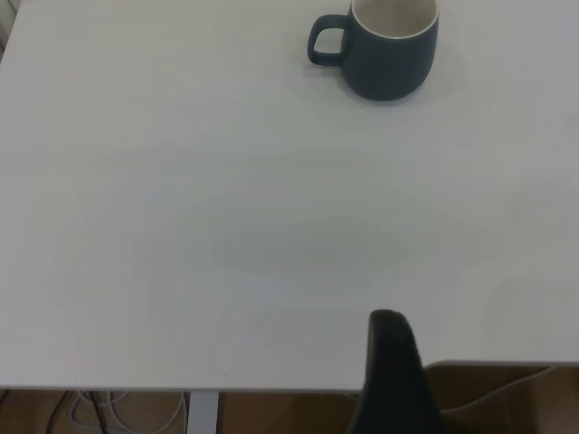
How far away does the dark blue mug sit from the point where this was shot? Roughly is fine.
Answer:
Approximately 496 mm
